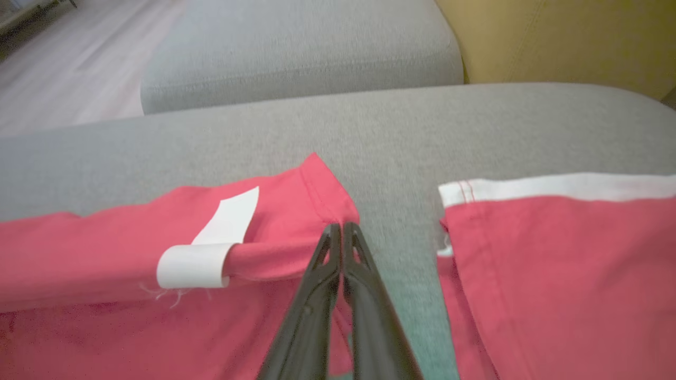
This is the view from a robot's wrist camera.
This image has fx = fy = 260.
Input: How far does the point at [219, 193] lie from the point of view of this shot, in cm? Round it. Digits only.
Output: 17
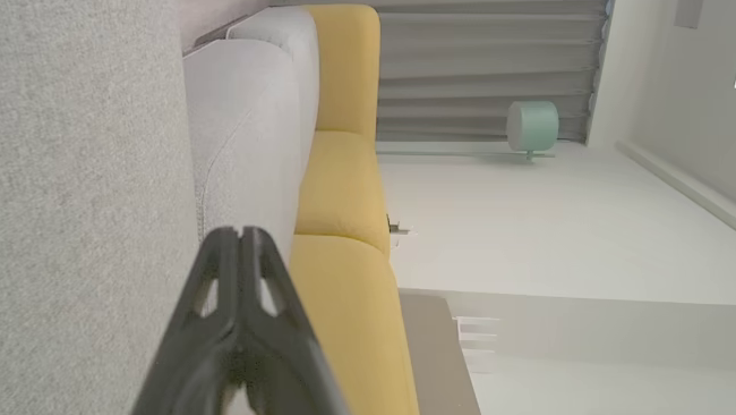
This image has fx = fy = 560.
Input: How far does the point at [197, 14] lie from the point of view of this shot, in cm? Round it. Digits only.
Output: 171
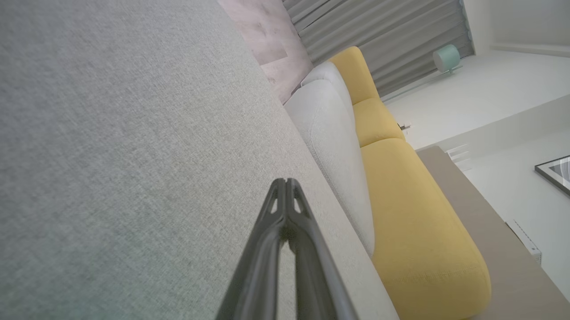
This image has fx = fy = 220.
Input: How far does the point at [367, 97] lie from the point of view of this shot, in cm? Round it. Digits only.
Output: 261
